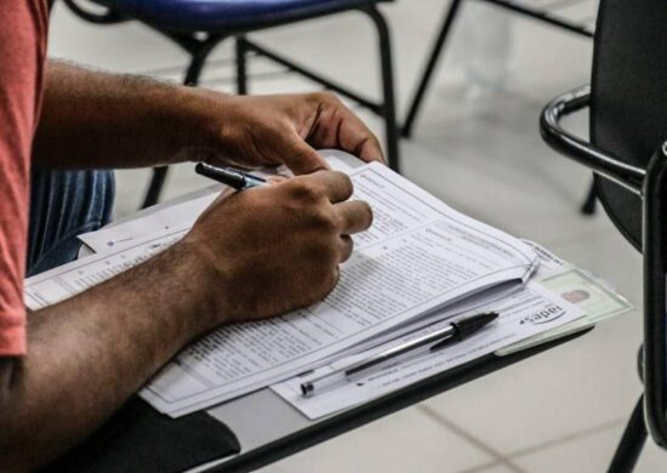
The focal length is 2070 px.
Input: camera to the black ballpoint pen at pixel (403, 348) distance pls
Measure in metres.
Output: Roughly 1.2 metres
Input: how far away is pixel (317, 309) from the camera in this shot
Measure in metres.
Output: Roughly 1.3 metres
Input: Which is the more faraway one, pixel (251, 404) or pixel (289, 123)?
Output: Pixel (289, 123)
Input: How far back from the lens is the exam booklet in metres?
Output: Roughly 1.3 metres
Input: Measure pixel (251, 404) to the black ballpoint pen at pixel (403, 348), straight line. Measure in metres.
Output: Roughly 0.1 metres
